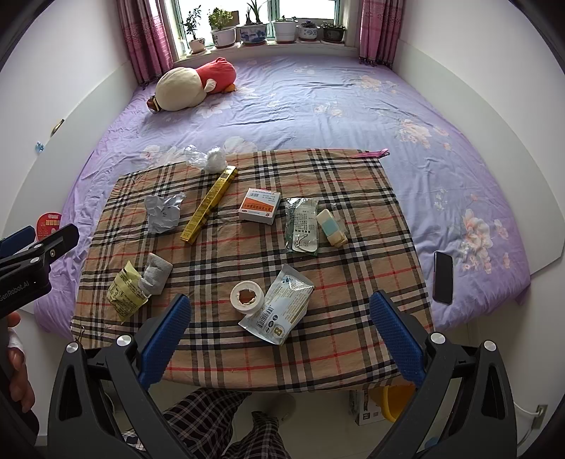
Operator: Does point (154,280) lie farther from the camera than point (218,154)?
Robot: nope
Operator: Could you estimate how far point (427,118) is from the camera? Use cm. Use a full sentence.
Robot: From the lens, point (427,118) is about 91.1 cm away.
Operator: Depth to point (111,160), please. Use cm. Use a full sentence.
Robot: Seen from the camera, point (111,160) lies at a depth of 77.7 cm.
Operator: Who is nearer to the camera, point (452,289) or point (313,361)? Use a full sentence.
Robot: Of point (452,289) and point (313,361), the one in front from the camera's view is point (313,361).
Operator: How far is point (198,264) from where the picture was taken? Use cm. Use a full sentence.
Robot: From the lens, point (198,264) is about 28.3 cm away.
